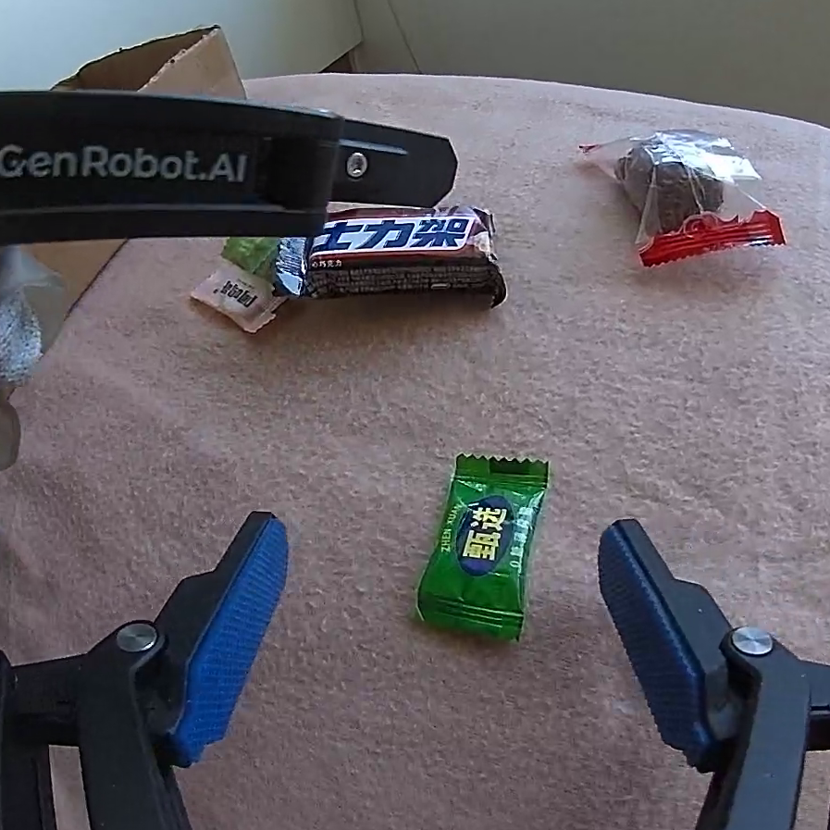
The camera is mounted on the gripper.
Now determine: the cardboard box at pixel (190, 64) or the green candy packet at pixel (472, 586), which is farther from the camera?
The cardboard box, by depth.
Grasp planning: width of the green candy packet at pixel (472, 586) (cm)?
I'd estimate 2 centimeters.
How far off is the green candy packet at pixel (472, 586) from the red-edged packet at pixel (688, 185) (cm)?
Straight line: 15 centimeters.
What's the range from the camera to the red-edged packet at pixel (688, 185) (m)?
0.18 meters from the camera.
